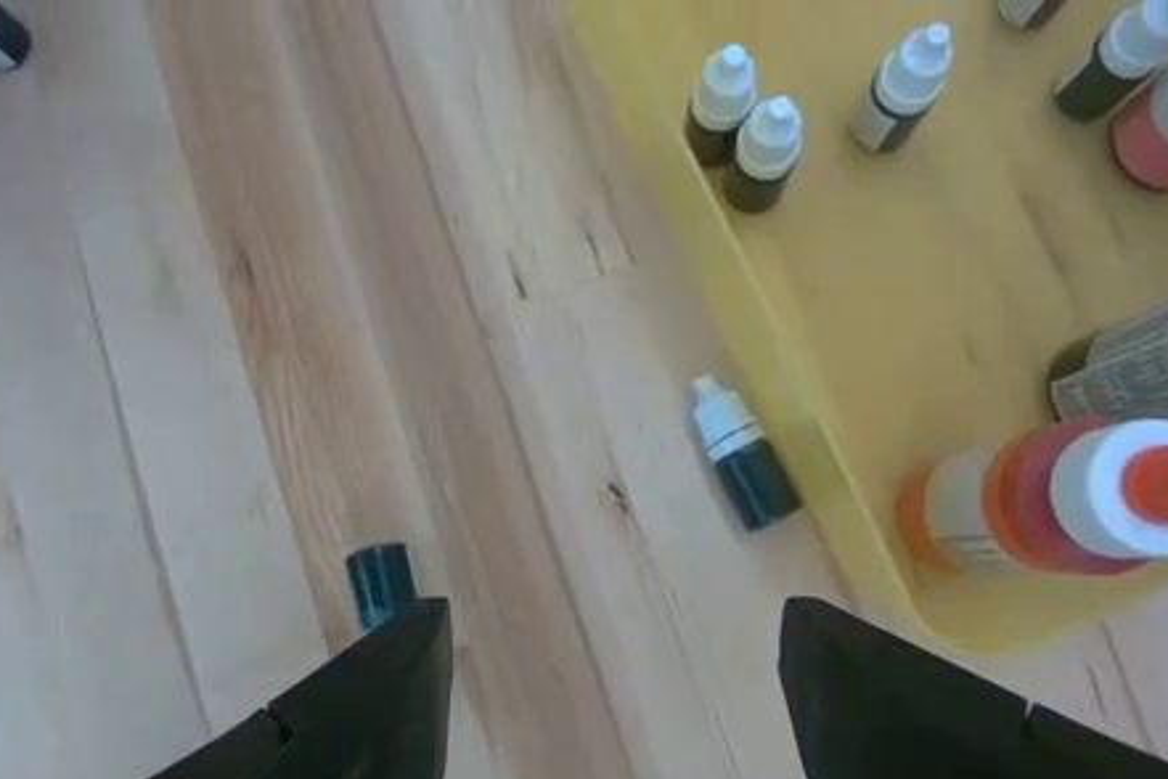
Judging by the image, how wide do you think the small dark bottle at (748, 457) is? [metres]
0.018 m.
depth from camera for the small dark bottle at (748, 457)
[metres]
0.251 m.
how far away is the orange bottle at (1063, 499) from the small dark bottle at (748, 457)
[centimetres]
8.9 cm.
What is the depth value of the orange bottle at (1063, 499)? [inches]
6.9 in.
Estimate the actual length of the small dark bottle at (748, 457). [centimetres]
4.9 cm.
